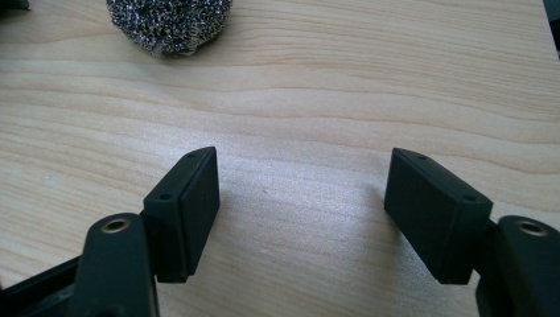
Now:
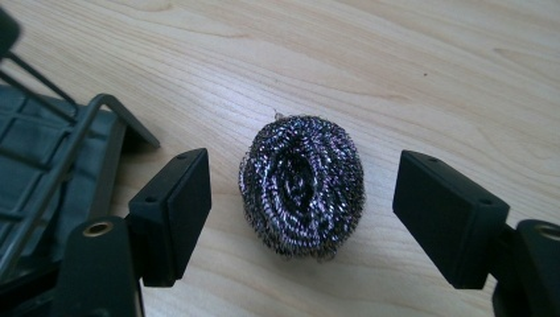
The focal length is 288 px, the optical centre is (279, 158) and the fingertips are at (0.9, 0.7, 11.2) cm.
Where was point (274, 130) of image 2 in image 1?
out of view
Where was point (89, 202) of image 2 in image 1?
out of view
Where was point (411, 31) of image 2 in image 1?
out of view
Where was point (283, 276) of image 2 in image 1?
[163, 84]
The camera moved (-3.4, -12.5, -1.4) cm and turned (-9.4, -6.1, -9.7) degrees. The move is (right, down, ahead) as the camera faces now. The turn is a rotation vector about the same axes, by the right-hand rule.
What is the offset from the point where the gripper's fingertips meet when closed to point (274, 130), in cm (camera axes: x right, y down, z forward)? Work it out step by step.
Same point in image 1: out of view, so can't triangulate
Depth ≈ 13.3 cm
Right of the camera = (x - centre x) × depth / focal length = (274 - 279) × 13.3 / 288 = -0.2 cm
Down from the camera = (y - centre y) × depth / focal length = (130 - 158) × 13.3 / 288 = -1.3 cm
From the fingertips = (right, down, depth) - fingertips = (-0.2, -1.3, 13.3) - (0.9, 0.7, 11.2) = (-1.1, -2.0, 2.1) cm
Between the fingers? no
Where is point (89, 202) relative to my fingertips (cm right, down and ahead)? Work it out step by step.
Same point in image 1: out of view, so can't triangulate
Depth ≈ 13.1 cm
Right of the camera = (x - centre x) × depth / focal length = (89 - 279) × 13.1 / 288 = -8.6 cm
Down from the camera = (y - centre y) × depth / focal length = (202 - 158) × 13.1 / 288 = 2.0 cm
From the fingertips = (right, down, depth) - fingertips = (-8.6, 2.0, 13.1) - (0.9, 0.7, 11.2) = (-9.5, 1.3, 1.9) cm
Between the fingers? no
